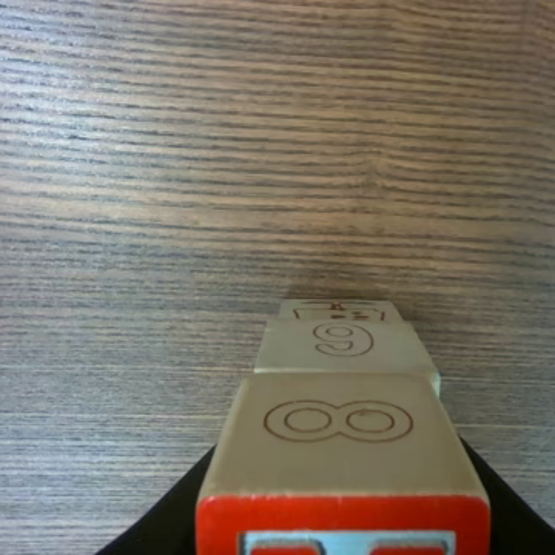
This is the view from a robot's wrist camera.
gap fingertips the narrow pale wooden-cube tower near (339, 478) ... 34 mm
